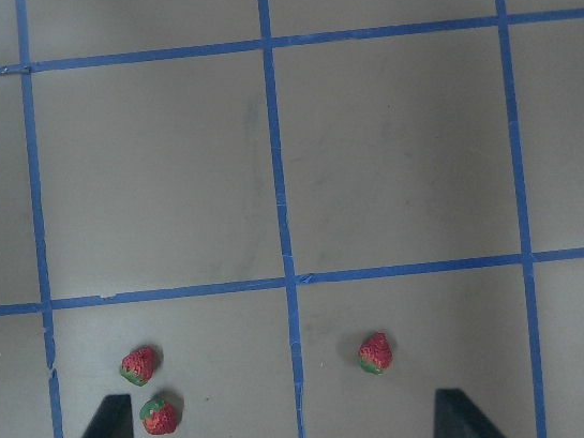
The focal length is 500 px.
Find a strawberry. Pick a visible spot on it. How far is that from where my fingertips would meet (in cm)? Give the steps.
Where the fingertips would meet: at (280, 404), depth ≈ 16.0 cm
Strawberry: at (375, 355), depth ≈ 46.7 cm
Ahead = object depth − fingertip depth = 46.7 − 16.0 = 30.7 cm
Right of the fingertips ≈ 11.3 cm
Down from the fingertips ≈ 6.4 cm
Distance = √(ahead² + right² + down²) = √(30.7² + 11.3² + 6.4²) = 33.3 cm
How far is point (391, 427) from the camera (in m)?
0.492
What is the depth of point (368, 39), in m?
0.492
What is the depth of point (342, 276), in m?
0.493
